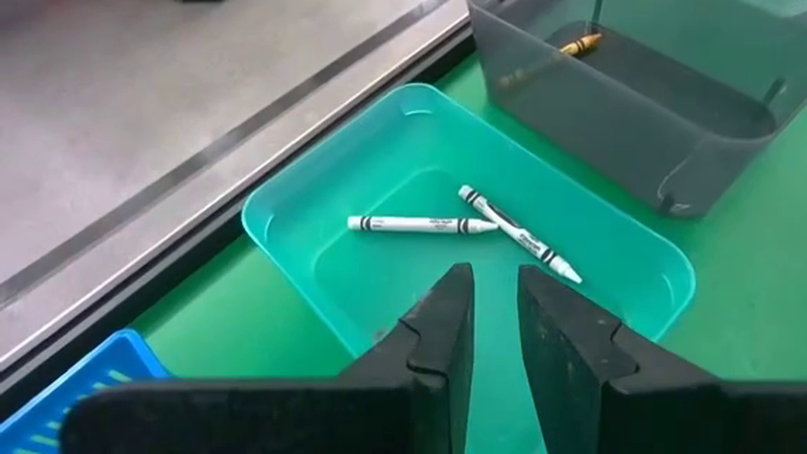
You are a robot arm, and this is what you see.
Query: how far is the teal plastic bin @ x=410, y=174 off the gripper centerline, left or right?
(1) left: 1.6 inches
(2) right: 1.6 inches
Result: (1) left: 1.6 inches
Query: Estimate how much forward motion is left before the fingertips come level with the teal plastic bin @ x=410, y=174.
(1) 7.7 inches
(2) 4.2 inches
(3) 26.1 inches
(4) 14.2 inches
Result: (1) 7.7 inches
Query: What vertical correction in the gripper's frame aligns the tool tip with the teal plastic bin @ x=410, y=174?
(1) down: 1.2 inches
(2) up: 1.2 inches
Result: (1) down: 1.2 inches
